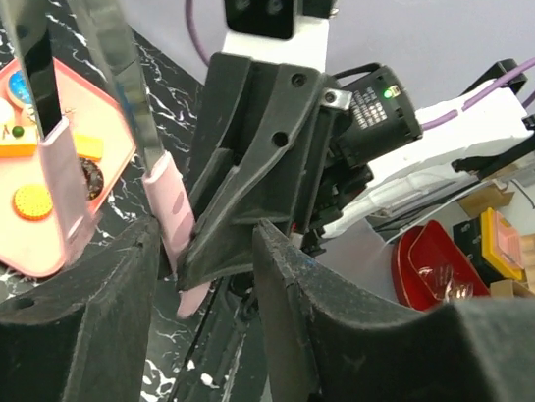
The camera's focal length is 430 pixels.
<question>right shift needed to reach the tray @ 20,242? Format: JSON</question>
<answer>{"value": false}</answer>
<question>In gripper-forward terms, how far away is the tray @ 20,242 from the tips (cm)? Format: JSON</question>
<answer>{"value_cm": 17.6}</answer>
